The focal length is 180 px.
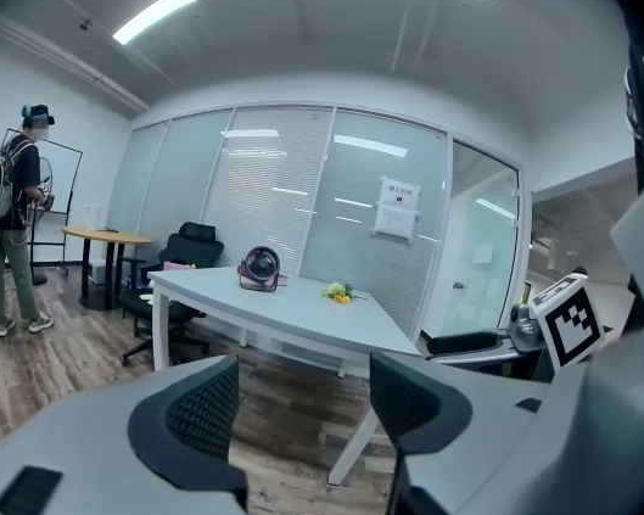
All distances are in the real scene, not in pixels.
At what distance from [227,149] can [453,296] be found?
3.019 metres

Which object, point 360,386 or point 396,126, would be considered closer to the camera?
point 360,386

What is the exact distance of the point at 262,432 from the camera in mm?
709

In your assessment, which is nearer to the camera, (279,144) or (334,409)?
(334,409)

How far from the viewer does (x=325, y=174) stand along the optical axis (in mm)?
1549

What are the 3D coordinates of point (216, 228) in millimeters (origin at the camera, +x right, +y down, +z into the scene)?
(-1025, -297, 1619)

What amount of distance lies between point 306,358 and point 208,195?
1863 mm

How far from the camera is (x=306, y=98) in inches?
61.97

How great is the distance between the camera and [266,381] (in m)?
1.144

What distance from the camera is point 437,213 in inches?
57.89

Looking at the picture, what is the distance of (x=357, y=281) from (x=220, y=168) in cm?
173.5

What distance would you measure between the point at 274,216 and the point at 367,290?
1023mm

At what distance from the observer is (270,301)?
0.672 m

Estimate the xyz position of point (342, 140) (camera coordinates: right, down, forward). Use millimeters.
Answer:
(200, -1070, 1542)

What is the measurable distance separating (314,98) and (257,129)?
669 mm

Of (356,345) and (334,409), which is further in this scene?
(334,409)

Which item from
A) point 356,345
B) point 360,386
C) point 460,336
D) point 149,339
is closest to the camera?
point 460,336

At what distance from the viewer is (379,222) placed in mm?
1502

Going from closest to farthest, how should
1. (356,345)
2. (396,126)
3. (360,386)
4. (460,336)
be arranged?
(460,336), (356,345), (360,386), (396,126)

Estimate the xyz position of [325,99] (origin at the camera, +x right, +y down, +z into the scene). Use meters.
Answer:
(0.063, -1.606, 1.560)

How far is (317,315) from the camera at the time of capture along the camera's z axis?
62.3cm

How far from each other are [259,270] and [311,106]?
178.1 centimetres

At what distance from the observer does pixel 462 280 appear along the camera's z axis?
5.804 feet
